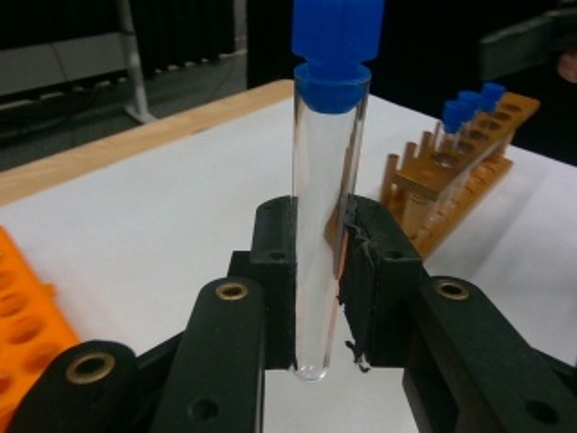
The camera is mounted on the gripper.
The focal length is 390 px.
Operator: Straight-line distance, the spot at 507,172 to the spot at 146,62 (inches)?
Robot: Approximately 86.5 inches.
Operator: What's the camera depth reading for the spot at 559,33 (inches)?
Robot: Approximately 8.9 inches.
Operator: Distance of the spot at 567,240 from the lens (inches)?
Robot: Approximately 14.6 inches.
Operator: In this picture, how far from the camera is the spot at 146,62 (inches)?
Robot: Approximately 86.4 inches.
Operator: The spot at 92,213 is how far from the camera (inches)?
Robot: Approximately 13.9 inches.
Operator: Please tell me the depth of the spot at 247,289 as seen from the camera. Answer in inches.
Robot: Approximately 2.8 inches.
